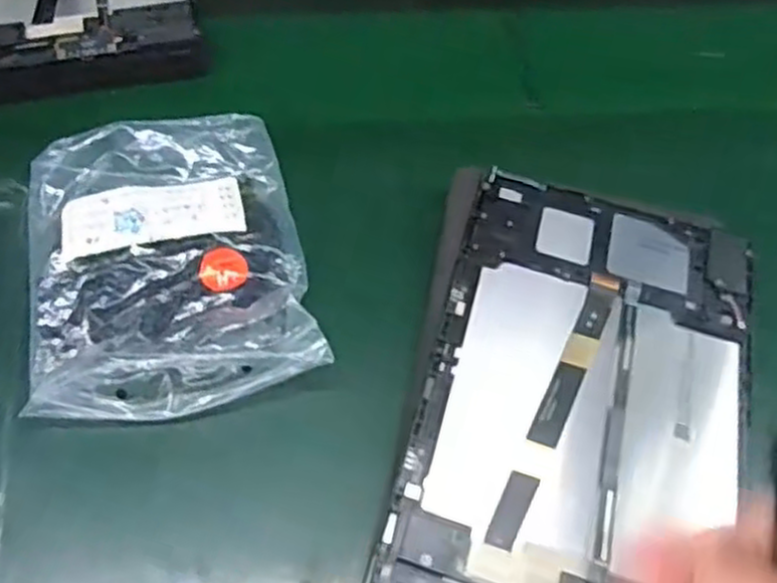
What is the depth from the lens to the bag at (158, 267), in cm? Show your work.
Edge pixels: (28, 349), (333, 351)
Actual span across the line of sight ≈ 16.3 cm
Span in pixels = √((333 − 28)² + (351 − 349)²) = 305 px
Focal length ≈ 750 px
Distance = focal length × actual span ÷ span in pixels = 750 × 16.3 ÷ 305 = 40.1 cm
